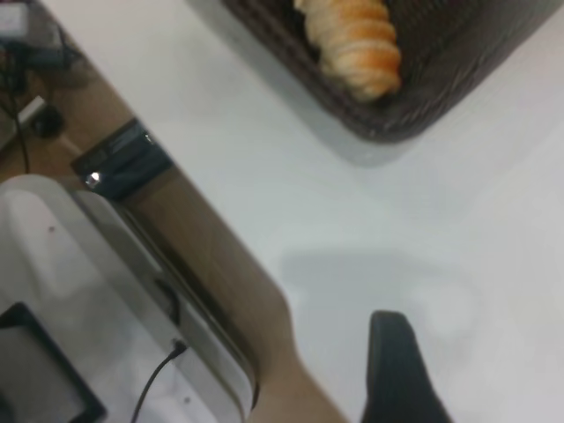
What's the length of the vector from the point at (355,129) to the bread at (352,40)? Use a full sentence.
The actual distance between the point at (355,129) and the bread at (352,40) is close to 7 cm.
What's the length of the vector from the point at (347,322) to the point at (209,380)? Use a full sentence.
The actual distance between the point at (347,322) and the point at (209,380) is close to 41 cm.
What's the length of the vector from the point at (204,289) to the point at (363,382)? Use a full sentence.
The actual distance between the point at (204,289) and the point at (363,382) is close to 92 cm.
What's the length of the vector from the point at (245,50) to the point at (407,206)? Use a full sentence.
The actual distance between the point at (245,50) and the point at (407,206) is close to 18 cm.
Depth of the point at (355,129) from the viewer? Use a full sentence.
From the lens, the point at (355,129) is about 33 cm away.
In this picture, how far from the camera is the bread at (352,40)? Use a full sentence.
The camera is separated from the bread at (352,40) by 36 cm.
